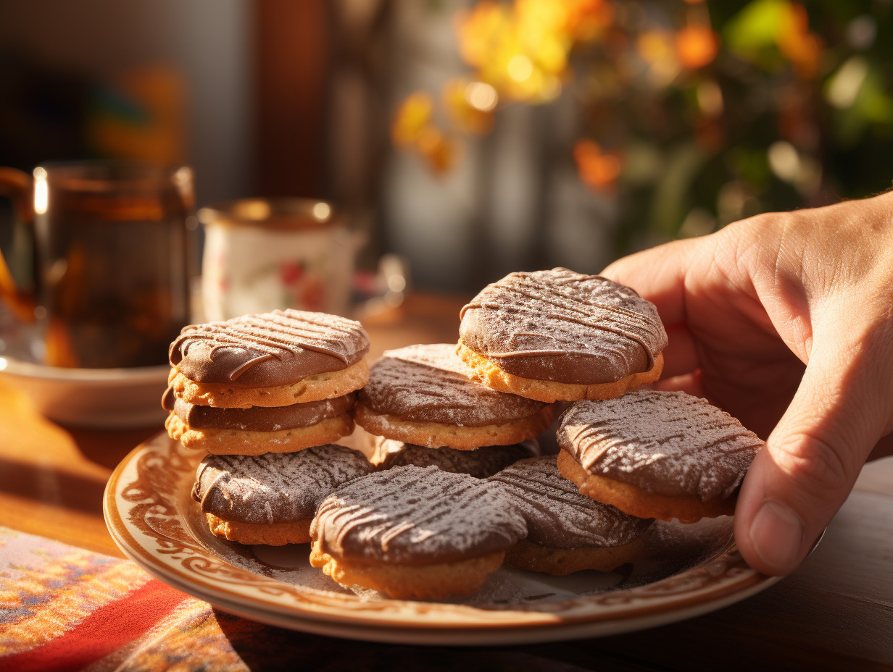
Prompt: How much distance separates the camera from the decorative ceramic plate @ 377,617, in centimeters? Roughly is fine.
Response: 30

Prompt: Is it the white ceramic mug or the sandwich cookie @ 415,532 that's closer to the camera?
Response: sandwich cookie

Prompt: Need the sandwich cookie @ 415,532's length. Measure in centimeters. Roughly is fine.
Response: 6

